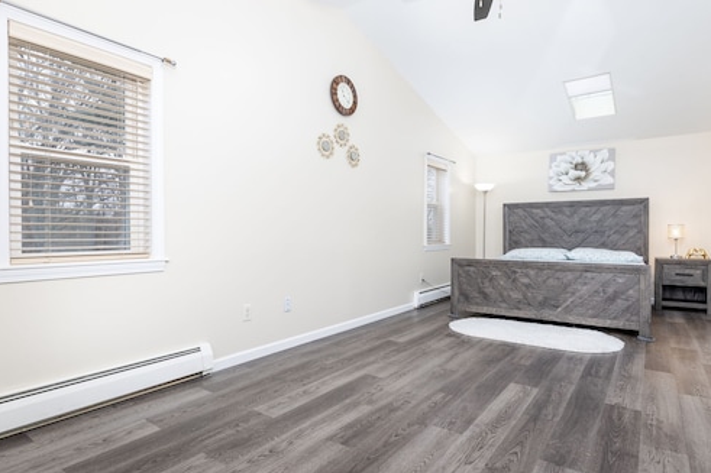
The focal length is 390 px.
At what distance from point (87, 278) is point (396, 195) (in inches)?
123

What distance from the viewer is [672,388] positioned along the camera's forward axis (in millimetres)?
2245

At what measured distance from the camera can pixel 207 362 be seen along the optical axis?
2.78m

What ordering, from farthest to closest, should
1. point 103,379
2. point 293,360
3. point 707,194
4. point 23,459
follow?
point 707,194
point 293,360
point 103,379
point 23,459

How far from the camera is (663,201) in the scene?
16.2 ft

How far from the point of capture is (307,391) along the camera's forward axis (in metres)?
2.44

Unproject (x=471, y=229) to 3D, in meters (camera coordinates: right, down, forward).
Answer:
(1.94, -0.11, 6.35)

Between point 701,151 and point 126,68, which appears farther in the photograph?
point 701,151

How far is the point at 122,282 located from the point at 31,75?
3.85 ft

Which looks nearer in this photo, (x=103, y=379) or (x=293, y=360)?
(x=103, y=379)

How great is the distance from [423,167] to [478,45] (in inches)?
62.8

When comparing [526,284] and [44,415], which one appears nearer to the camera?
[44,415]

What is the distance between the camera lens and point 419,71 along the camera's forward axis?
465 centimetres

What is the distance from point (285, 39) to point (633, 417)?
3.63 meters

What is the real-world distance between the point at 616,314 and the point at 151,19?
437 centimetres

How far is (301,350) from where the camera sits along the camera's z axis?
3.29 m

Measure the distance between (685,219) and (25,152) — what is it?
656 cm

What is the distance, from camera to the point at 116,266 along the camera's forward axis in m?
2.46

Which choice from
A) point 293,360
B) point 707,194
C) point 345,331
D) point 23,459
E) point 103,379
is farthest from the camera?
point 707,194

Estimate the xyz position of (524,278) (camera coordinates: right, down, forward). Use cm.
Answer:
(181, 45, 400)

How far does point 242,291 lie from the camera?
308cm

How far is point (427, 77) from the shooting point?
4.73m

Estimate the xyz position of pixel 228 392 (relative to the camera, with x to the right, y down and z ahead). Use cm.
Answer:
(-78, 97, 247)
